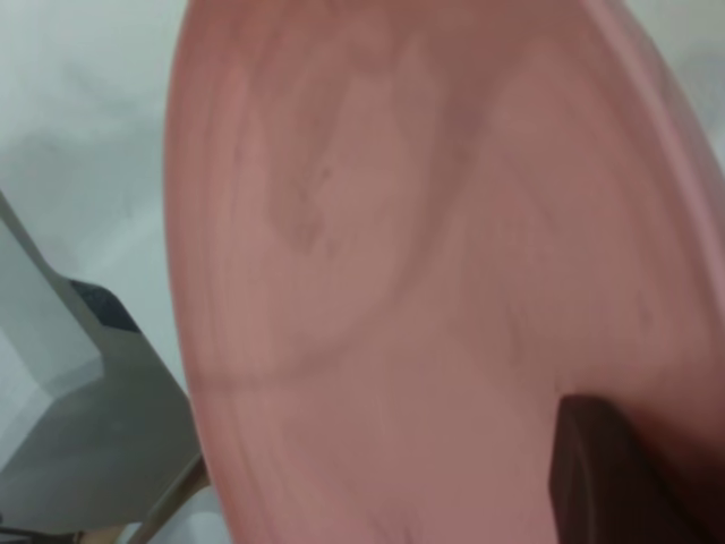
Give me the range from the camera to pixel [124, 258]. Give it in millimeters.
393
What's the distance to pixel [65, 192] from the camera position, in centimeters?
42.4
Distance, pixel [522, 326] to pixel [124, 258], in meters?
0.291
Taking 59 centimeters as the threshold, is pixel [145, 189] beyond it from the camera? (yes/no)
No
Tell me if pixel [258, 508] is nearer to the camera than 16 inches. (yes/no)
Yes
